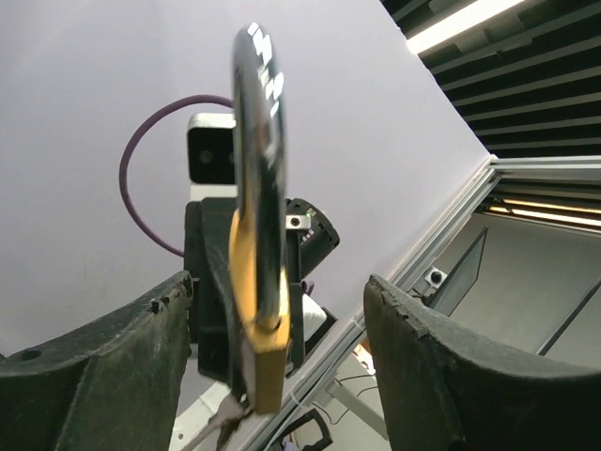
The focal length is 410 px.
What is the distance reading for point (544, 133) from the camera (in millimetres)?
2831

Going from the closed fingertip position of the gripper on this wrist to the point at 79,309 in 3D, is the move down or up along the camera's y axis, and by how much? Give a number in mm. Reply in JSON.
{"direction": "down", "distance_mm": 138}

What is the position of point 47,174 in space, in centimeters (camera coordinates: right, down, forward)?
(-44.6, -9.0, 69.3)

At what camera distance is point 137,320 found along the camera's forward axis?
92mm

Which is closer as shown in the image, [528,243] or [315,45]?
[315,45]

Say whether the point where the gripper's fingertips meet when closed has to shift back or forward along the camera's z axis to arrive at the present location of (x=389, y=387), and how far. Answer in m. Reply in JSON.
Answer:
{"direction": "back", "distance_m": 0.038}

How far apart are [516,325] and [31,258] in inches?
128.58

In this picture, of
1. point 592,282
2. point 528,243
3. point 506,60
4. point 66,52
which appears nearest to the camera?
point 66,52

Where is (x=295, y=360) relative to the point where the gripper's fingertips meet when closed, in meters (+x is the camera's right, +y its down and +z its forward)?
(0.006, 0.058, 0.083)

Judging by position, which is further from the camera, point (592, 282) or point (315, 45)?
point (592, 282)

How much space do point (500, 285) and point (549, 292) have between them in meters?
0.416

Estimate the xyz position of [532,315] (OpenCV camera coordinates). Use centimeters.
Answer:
(172.3, 66.7, 305.7)

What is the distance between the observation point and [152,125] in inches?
28.51

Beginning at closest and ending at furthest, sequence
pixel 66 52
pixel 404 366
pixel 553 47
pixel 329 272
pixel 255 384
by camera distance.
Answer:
pixel 404 366 → pixel 255 384 → pixel 66 52 → pixel 329 272 → pixel 553 47

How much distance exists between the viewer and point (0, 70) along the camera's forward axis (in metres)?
0.655

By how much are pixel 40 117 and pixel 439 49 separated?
2.760 metres

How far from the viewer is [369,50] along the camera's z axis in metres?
0.800

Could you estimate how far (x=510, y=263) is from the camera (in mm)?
3554

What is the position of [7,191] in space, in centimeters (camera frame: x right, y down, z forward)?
(-51.0, -6.0, 68.1)

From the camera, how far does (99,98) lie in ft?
2.280

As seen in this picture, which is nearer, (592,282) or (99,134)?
(99,134)

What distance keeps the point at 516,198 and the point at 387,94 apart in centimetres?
344.9

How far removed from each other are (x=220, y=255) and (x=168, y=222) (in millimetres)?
576

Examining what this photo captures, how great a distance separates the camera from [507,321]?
3181mm

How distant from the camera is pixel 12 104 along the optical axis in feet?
2.181

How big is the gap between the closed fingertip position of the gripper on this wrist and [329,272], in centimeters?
72.7

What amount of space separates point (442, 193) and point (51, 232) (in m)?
0.795
